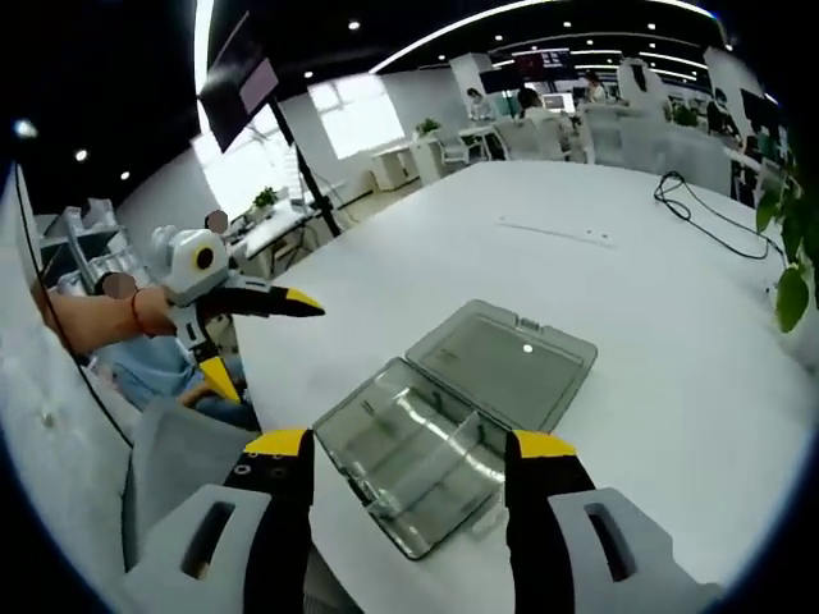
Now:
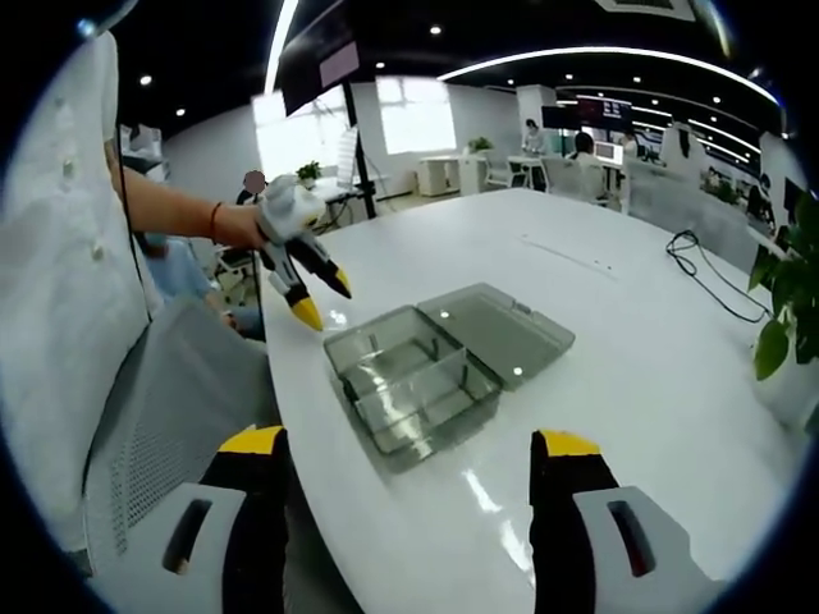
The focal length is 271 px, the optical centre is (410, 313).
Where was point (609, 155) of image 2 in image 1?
[560, 105]
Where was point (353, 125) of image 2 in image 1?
[291, 143]
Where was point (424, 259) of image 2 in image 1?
[400, 275]
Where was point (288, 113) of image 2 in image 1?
[224, 148]
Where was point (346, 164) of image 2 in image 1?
[294, 187]
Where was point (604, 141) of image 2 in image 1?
[550, 92]
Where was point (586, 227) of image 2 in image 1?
[563, 190]
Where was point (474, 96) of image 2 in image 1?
[409, 80]
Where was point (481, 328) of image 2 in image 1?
[487, 362]
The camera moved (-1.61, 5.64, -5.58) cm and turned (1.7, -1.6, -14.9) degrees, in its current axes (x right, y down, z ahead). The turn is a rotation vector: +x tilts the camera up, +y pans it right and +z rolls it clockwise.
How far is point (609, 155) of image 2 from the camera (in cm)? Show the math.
In image 1: (560, 105)
Lens distortion: too large to triangulate
Estimated depth ≈ 175.4 cm
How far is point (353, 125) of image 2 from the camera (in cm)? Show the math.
In image 1: (291, 143)
Lens distortion: too large to triangulate
Estimated depth ≈ 79.7 cm
